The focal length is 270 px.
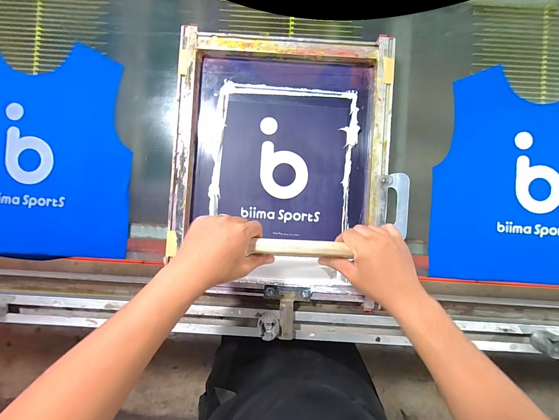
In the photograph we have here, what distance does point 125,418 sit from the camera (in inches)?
52.86

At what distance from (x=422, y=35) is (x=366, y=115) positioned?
19.4cm

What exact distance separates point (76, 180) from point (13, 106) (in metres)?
0.178

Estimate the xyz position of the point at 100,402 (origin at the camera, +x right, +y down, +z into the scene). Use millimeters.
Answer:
(-164, 176, 243)

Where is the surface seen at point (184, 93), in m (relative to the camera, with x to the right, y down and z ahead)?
(-0.177, -0.218, 0.497)

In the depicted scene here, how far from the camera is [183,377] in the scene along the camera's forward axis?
4.359 feet

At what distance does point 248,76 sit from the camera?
0.513m

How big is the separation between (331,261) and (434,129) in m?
0.353

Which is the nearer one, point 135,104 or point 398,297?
point 398,297

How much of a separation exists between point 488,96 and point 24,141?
2.968ft

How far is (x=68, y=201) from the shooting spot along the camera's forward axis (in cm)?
54.7

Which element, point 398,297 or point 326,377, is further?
point 326,377

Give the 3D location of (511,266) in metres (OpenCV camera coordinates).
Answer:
(0.457, 0.110, 0.523)

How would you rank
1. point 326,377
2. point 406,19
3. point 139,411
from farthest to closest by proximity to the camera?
1. point 139,411
2. point 406,19
3. point 326,377

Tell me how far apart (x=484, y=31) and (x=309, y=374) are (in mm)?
718

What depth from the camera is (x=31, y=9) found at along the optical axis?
1.751 feet

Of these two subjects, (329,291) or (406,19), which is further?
(406,19)

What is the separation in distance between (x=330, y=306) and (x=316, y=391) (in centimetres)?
14.9

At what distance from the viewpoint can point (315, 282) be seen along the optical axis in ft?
1.597

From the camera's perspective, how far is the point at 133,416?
1.330m

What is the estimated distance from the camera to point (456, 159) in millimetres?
516

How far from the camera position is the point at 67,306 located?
48.6 cm

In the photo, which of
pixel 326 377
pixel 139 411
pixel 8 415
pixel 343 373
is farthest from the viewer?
pixel 139 411
